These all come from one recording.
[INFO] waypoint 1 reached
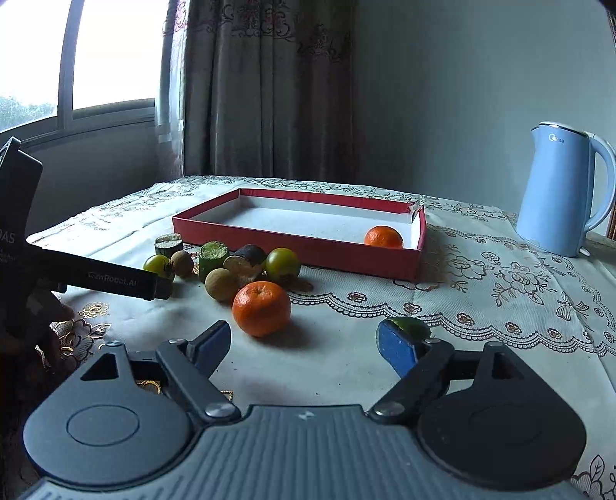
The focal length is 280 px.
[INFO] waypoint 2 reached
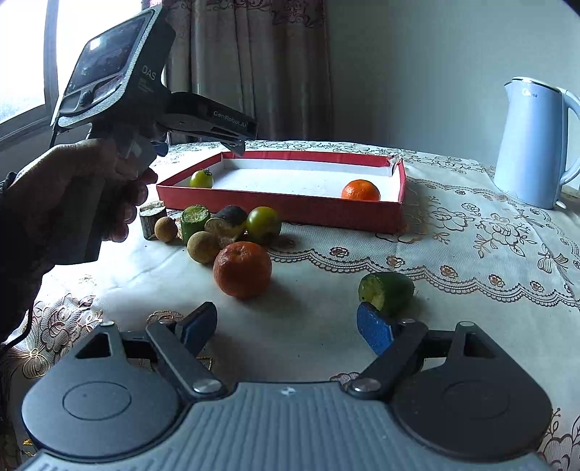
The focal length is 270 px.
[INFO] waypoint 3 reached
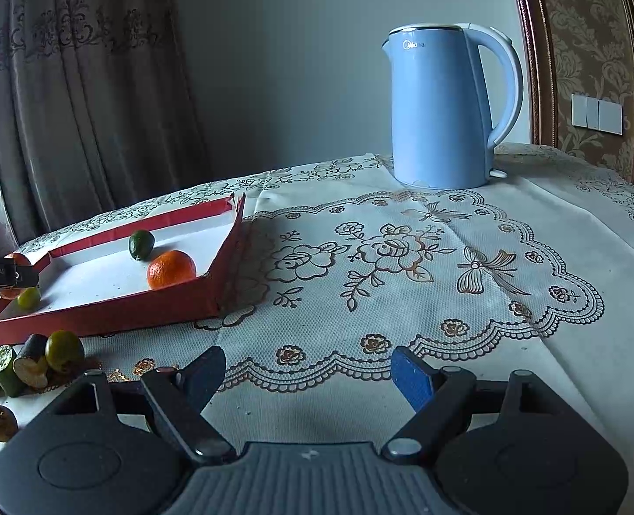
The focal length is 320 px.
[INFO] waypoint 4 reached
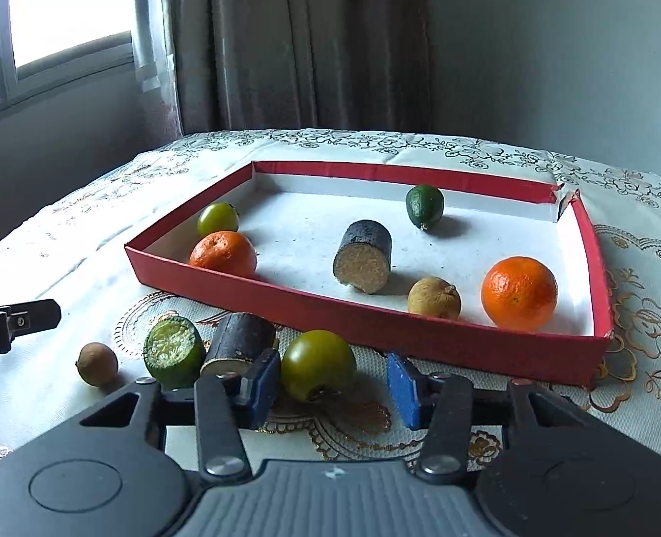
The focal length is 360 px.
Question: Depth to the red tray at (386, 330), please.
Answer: about 173 millimetres

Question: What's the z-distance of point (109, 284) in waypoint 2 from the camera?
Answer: about 206 millimetres

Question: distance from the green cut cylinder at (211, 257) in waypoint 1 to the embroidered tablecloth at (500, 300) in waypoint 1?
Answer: about 298 millimetres

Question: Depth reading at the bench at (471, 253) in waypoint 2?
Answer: about 230 millimetres

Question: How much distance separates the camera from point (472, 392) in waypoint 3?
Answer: about 79 millimetres

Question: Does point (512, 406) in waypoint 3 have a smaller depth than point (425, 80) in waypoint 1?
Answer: yes

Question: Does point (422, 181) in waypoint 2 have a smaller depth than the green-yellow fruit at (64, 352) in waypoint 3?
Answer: no

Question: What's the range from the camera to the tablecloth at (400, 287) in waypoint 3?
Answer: about 236 millimetres

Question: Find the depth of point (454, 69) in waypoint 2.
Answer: about 753 millimetres

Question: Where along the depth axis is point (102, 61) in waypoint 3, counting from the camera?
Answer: about 732 millimetres

